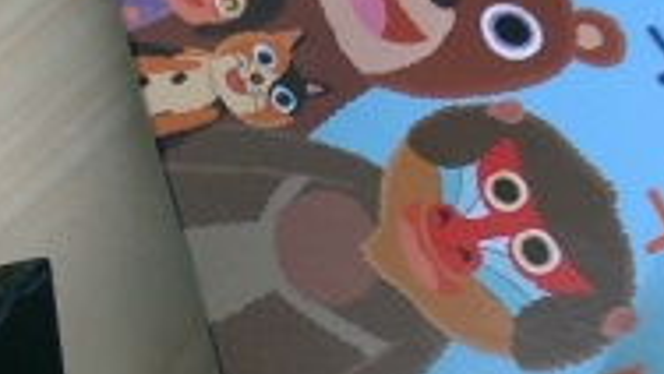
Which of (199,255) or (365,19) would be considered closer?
(199,255)

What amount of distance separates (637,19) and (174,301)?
100 millimetres

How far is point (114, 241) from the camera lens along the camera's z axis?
140 mm

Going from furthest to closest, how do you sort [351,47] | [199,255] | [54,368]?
[351,47]
[199,255]
[54,368]

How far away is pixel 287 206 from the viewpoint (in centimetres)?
11.4

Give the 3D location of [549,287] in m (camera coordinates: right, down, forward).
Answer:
(0.033, 0.015, 0.114)

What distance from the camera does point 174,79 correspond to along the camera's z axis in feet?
0.400

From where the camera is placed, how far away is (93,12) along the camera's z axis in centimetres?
16.1

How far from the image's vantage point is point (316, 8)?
0.132m

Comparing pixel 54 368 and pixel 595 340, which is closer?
pixel 54 368

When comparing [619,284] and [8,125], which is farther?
[8,125]

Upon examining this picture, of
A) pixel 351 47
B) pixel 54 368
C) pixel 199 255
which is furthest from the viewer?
pixel 351 47

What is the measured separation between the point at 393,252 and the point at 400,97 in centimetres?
2.8

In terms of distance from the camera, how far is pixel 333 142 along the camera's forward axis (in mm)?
120

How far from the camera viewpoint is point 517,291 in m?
0.113

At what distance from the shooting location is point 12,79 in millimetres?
152

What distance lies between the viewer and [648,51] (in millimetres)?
139

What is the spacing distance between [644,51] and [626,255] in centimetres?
4.2

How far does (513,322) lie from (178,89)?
0.062m

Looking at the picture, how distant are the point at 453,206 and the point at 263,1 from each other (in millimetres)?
47

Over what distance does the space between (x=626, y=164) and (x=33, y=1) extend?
119 mm

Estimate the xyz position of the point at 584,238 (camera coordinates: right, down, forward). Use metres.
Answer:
(0.040, 0.008, 0.119)

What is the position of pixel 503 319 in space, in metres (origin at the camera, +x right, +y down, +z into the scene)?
(0.025, 0.019, 0.110)
